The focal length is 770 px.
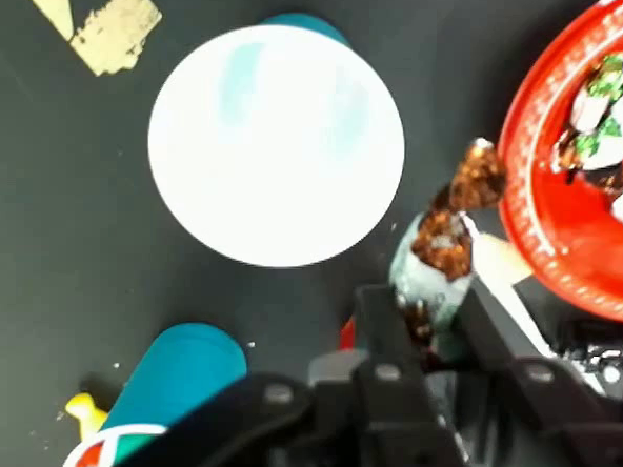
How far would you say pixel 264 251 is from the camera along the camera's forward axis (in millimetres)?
310

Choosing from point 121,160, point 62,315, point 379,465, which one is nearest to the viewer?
point 379,465

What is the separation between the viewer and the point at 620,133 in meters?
0.382

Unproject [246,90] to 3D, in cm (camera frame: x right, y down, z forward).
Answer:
(-2.6, -5.7, 31.2)

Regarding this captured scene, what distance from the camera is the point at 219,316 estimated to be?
469 mm

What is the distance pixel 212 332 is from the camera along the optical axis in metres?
0.466

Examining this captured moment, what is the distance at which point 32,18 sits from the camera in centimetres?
39.4

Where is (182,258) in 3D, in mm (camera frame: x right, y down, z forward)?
(-76, 15, 452)

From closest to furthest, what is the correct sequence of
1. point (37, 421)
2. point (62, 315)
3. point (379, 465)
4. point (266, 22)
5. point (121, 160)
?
point (379, 465) → point (266, 22) → point (121, 160) → point (62, 315) → point (37, 421)

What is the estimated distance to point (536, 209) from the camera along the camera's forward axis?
372 mm

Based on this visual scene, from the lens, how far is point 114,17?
1.284 ft

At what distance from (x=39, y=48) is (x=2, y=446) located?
0.287m

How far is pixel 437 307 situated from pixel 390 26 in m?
0.260

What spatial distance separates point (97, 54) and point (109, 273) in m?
0.132

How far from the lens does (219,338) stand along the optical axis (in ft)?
1.527

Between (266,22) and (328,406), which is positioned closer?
(328,406)

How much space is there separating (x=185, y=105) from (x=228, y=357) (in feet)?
0.684

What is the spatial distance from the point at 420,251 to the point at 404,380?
0.127 feet

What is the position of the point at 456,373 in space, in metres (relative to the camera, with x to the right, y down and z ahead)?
(0.028, 0.028, 0.152)

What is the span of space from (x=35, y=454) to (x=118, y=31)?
308 millimetres

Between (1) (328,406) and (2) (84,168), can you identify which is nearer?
(1) (328,406)

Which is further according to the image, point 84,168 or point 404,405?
point 84,168

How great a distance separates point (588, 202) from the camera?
414 mm
